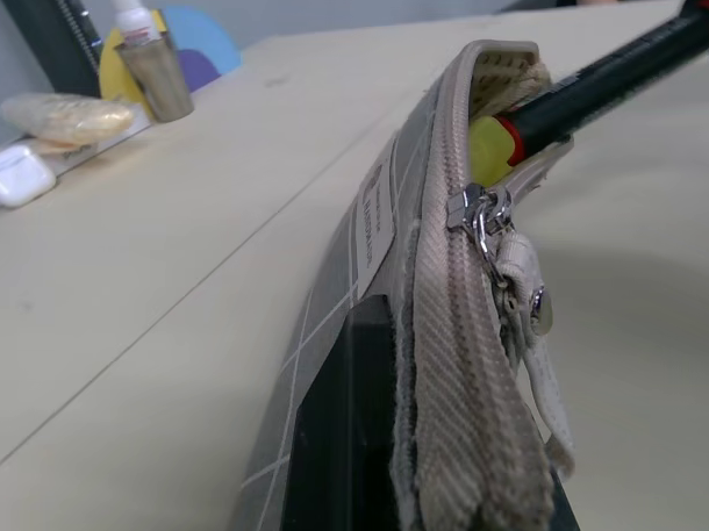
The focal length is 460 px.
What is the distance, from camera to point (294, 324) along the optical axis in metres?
0.207

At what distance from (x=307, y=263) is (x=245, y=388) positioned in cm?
8.2

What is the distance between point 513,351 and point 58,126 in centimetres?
45.9

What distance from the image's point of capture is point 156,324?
230 mm

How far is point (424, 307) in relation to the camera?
68 mm

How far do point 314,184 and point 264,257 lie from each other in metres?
0.080

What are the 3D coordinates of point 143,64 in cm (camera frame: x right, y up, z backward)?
(-21.9, 20.9, -47.5)

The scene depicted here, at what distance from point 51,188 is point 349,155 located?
0.963 ft

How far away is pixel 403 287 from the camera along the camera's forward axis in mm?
74

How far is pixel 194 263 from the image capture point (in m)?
0.269

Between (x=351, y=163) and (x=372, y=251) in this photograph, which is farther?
(x=351, y=163)

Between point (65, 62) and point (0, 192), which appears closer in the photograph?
point (0, 192)

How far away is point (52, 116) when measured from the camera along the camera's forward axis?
40.8 cm

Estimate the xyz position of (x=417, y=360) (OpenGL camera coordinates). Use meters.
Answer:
(0.009, -0.013, -0.064)

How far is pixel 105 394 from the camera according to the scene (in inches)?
7.81

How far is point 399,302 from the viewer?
0.243ft

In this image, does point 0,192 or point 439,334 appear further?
point 0,192
